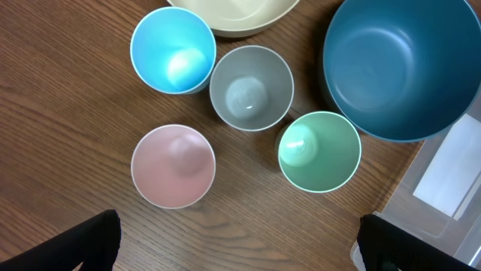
**Question:** Which side should I shove the green cup at (318, 142) from, left or right, so it slides out of the frame across the closer side edge?
**Answer:** left

**Question:** If a pan meant to centre the green cup at (318, 142) went the right way but far too far, which edge of the view would the green cup at (318, 142) drift toward, left or right?
**Answer:** left

